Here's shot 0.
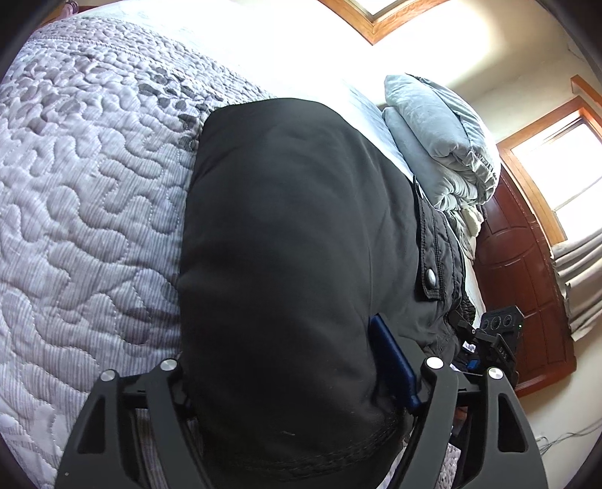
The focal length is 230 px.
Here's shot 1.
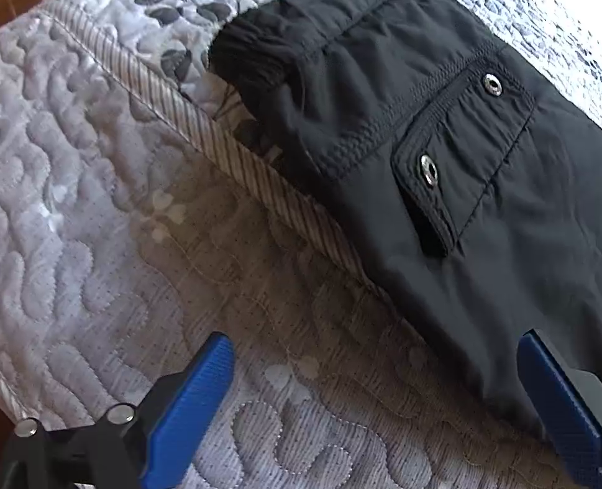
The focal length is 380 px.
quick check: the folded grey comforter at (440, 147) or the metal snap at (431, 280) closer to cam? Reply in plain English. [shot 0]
Weighing the folded grey comforter at (440, 147) against the metal snap at (431, 280) for camera distance, the nearer is the metal snap.
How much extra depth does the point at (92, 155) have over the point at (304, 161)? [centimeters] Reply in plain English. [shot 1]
Along the viewing axis, the point at (92, 155) lies beyond the point at (304, 161) by 4 cm.
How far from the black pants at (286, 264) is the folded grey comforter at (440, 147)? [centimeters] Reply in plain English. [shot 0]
The distance separating the folded grey comforter at (440, 147) and the black pants at (286, 264) is roughly 101 cm.
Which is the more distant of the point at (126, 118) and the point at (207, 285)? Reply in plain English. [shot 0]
Of the pair the point at (126, 118) and the point at (207, 285), the one farther out is the point at (126, 118).
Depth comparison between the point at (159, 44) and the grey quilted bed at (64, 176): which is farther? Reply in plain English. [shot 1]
Ranking the point at (159, 44) and the grey quilted bed at (64, 176) by depth, the farther comes out as the point at (159, 44).
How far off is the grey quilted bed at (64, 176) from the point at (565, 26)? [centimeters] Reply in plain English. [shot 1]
The 3D distance between the point at (565, 26) and the grey quilted bed at (64, 176) comes to 61 cm.
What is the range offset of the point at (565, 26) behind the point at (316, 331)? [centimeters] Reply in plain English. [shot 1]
Measured from the camera, the point at (565, 26) sits behind the point at (316, 331) by 21 cm.
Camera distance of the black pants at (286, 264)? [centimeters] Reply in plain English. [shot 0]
The range from the camera to the black pants at (286, 264) is 8 cm.
